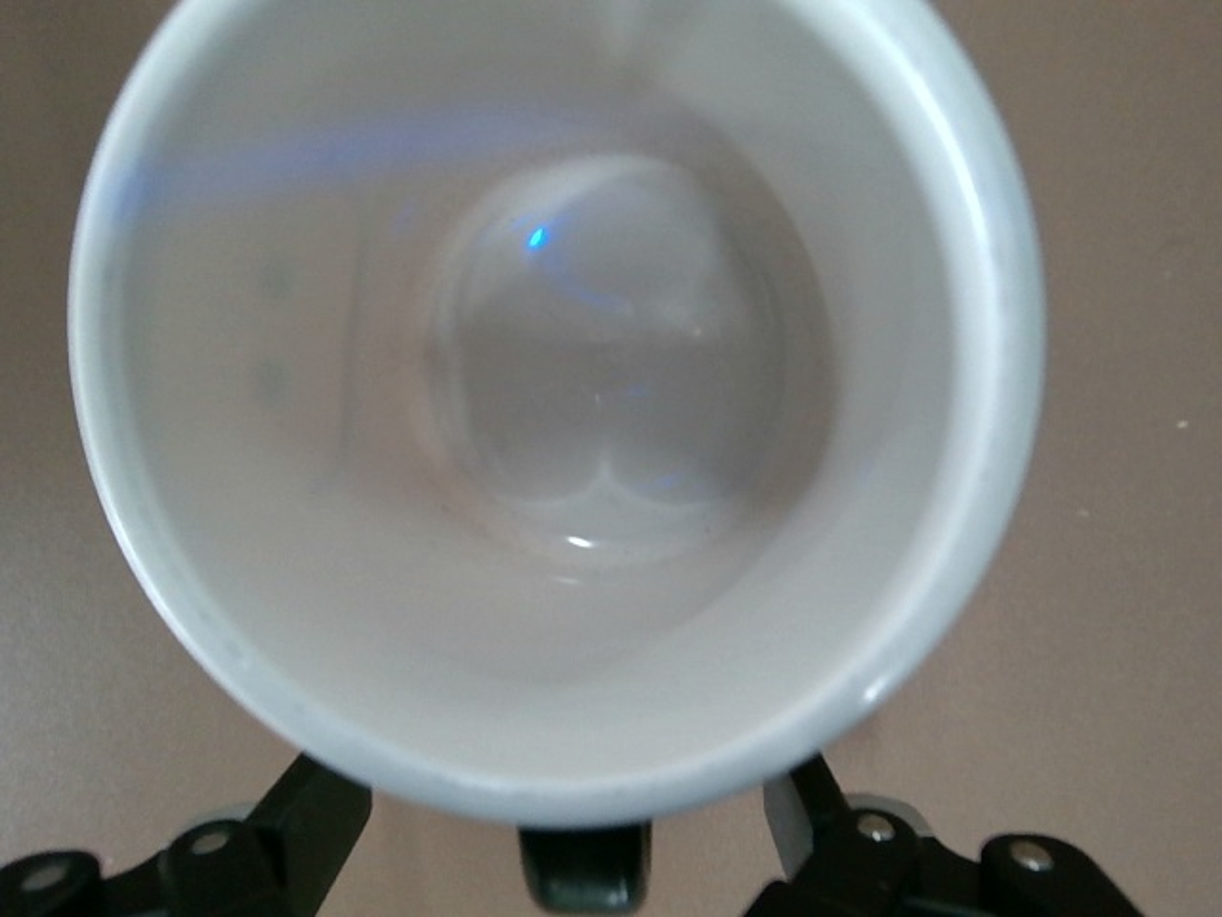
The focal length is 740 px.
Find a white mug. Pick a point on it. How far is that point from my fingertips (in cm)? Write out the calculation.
Where the fingertips would meet: at (567, 730), depth ≈ 16.4 cm
White mug: at (558, 363), depth ≈ 15.6 cm
Forward = object depth - fingertip depth = 15.6 - 16.4 = -0.8 cm
Right of the fingertips ≈ -0.1 cm
Down from the fingertips ≈ -8.0 cm
Straight-line distance = sqrt(forward^2 + right^2 + down^2) = sqrt((-0.8)^2 + (-0.1)^2 + (-8.0)^2) = 8.0 cm
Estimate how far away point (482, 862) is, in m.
0.171
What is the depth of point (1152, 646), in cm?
15.5
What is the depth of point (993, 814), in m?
0.162
